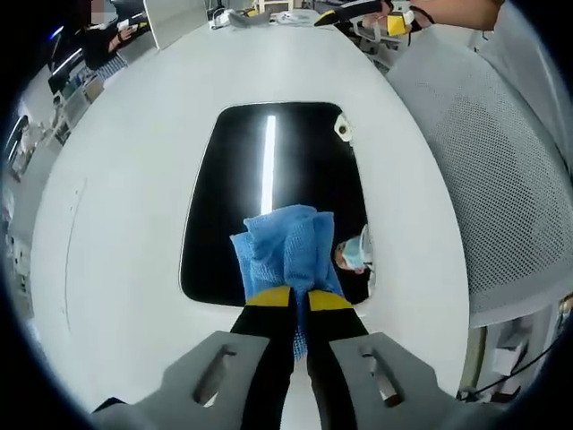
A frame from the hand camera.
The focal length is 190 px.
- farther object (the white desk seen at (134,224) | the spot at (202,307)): The white desk seen at (134,224)
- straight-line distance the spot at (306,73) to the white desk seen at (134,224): 0.341 m
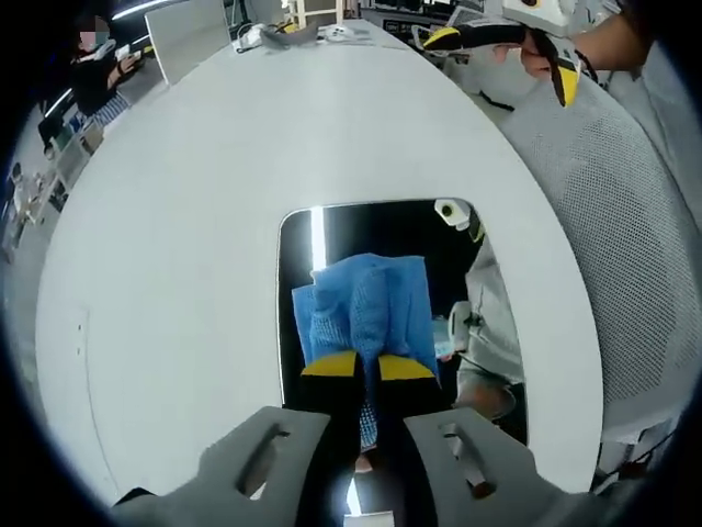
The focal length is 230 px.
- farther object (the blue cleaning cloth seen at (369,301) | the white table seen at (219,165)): The white table
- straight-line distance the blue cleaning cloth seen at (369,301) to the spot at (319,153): 0.168 m
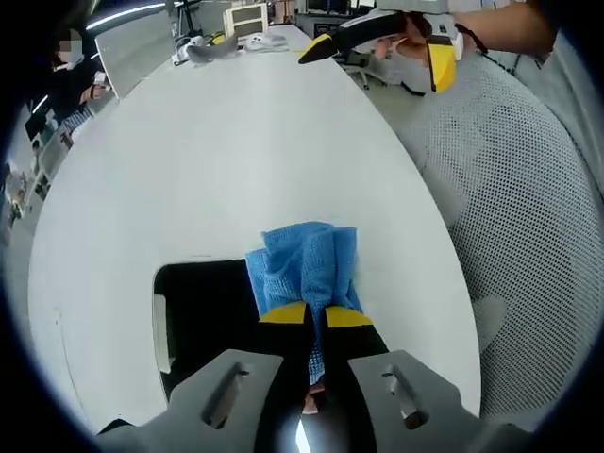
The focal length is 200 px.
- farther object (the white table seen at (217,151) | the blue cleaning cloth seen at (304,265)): The white table
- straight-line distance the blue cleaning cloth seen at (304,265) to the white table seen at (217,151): 0.178 m
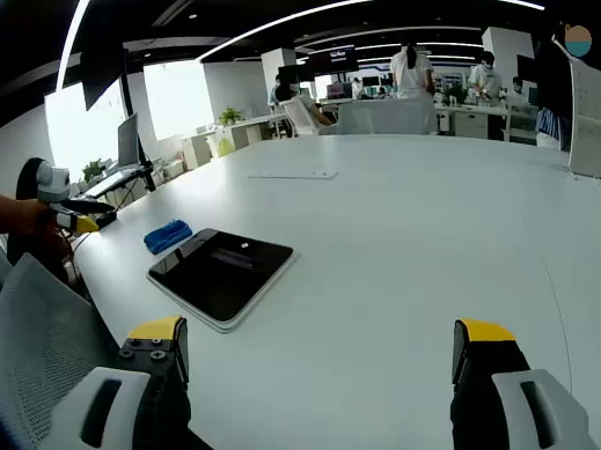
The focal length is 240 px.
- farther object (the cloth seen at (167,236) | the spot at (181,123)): The spot at (181,123)
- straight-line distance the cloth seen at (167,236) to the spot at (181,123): 4.257 m
